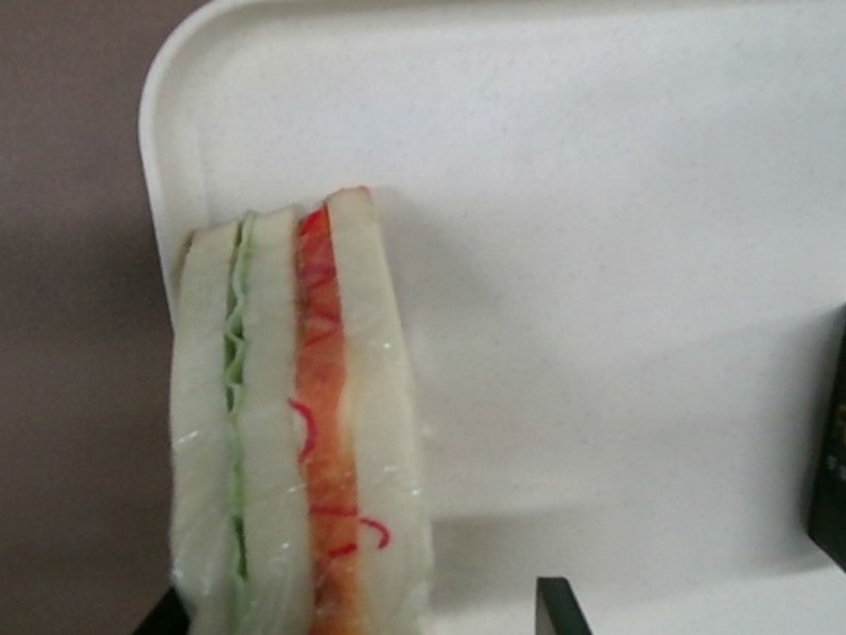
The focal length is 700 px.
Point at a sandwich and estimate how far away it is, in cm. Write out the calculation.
Position in the image: (300, 476)
Edge pixels: (175, 471), (420, 466)
Span in pixels = √((420 - 175)² + (471 - 466)²) = 245 px
Real span ≈ 4.3 cm
Depth = focal length · real span / span in pixels = 700 · 4.3 / 245 = 12.3 cm
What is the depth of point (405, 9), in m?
0.17
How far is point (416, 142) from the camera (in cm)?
17.6
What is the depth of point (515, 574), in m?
0.20
